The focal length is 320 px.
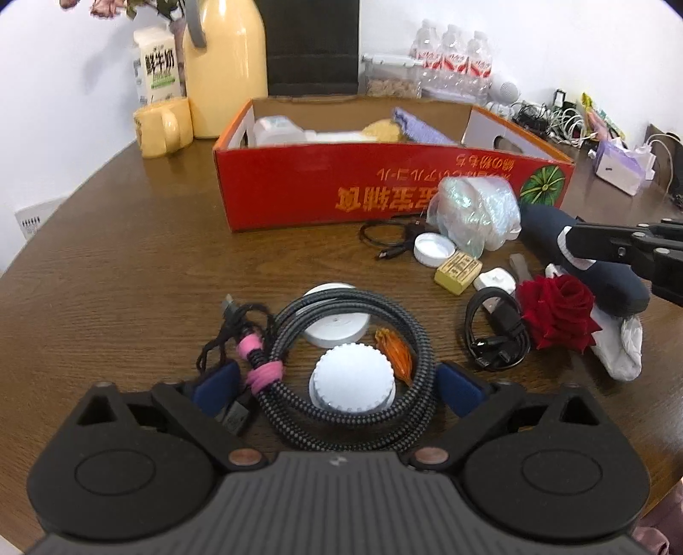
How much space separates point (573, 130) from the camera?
58.7 cm

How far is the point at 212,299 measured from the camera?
194 millimetres

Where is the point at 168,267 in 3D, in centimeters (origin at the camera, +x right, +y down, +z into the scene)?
(-12.9, -1.3, 21.6)

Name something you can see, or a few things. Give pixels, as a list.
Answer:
- braided cable coil [341, 366]

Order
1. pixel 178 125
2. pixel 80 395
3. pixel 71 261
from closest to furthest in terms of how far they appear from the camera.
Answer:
pixel 80 395 < pixel 71 261 < pixel 178 125

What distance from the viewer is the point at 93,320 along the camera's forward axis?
0.175 metres

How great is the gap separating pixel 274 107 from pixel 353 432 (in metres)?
0.394

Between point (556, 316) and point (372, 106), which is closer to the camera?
point (556, 316)

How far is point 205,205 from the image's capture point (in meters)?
0.281

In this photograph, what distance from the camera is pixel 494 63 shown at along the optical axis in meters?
0.572

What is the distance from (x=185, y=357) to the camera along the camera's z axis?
16.2 cm

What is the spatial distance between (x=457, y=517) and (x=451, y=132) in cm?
49.2

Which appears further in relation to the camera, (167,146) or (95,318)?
(167,146)

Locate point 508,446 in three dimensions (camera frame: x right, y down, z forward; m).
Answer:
(0.037, 0.036, 0.057)

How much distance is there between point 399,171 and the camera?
8.87 inches

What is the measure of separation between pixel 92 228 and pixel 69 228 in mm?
51

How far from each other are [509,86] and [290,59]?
1.617 ft

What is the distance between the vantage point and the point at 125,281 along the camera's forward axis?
20.5 centimetres
